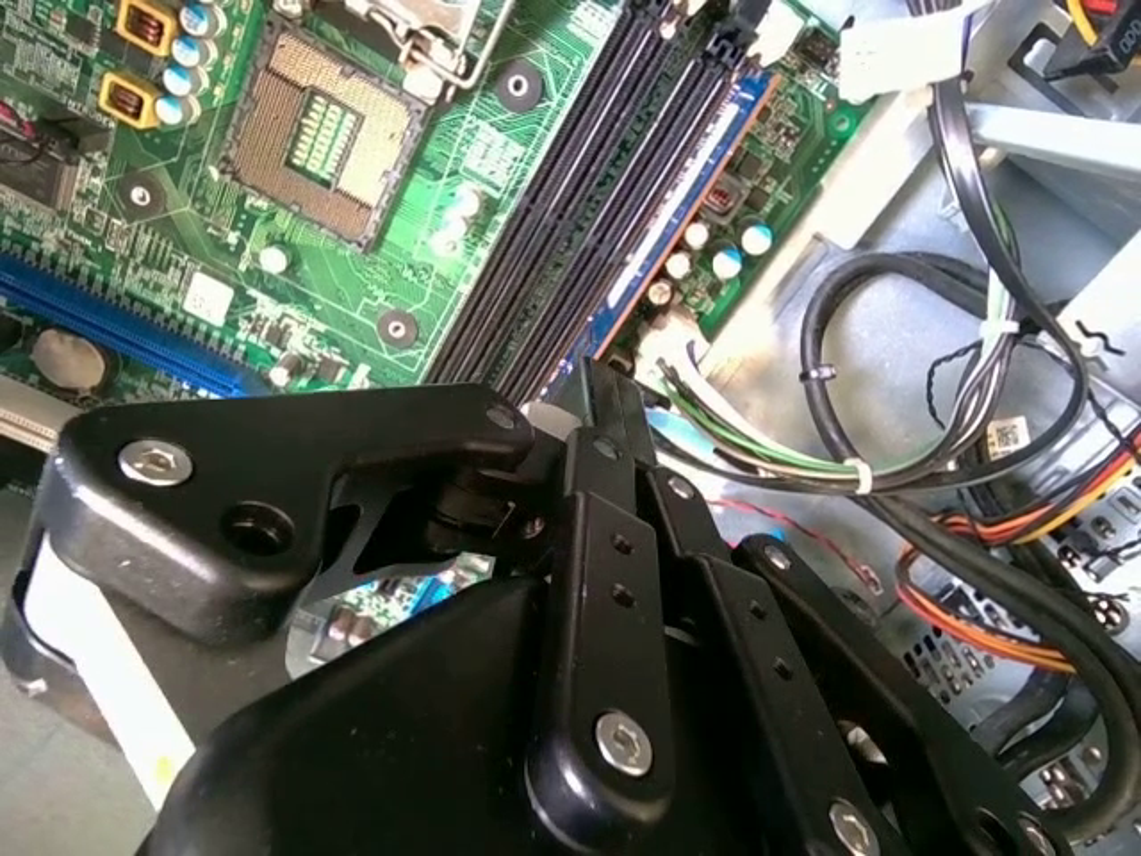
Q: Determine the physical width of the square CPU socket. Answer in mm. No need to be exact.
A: About 42 millimetres
